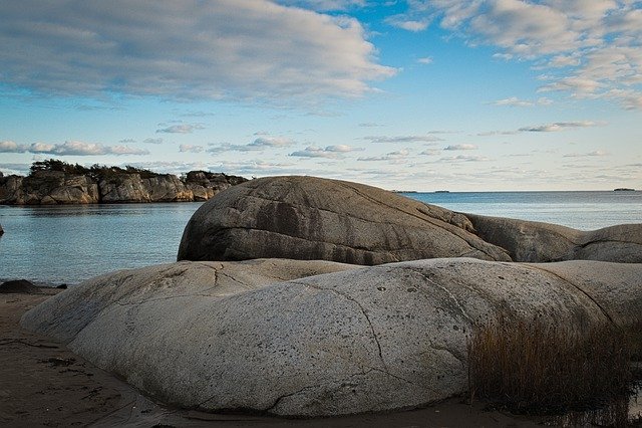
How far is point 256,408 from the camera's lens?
20.9 ft

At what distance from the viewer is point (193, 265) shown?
10.6 m

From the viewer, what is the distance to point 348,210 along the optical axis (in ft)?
52.1

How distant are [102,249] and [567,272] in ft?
83.4

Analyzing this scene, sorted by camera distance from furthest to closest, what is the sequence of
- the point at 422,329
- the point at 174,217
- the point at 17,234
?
the point at 174,217, the point at 17,234, the point at 422,329

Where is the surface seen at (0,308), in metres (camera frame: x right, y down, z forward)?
(-6.93, 2.05, 12.92)

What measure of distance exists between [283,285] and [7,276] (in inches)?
685

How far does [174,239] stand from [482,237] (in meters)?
22.5

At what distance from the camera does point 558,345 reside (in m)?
6.67

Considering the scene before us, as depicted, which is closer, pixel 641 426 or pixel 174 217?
pixel 641 426

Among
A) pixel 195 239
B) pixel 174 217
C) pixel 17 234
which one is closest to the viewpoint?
pixel 195 239

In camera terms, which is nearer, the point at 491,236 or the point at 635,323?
the point at 635,323

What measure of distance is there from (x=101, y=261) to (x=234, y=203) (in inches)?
466

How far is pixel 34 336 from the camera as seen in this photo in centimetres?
1012

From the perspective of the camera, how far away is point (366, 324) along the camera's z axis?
22.6 ft

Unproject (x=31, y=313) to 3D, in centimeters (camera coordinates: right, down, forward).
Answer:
(-541, 187, 1117)

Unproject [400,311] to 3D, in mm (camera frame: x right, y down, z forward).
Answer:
(939, 1151, 7039)

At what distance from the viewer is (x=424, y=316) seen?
23.0 feet

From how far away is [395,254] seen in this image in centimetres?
1540

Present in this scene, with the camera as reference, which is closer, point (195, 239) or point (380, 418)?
point (380, 418)

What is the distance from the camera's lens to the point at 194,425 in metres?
6.12

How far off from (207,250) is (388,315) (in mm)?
9690

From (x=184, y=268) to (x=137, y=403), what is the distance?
3613 millimetres
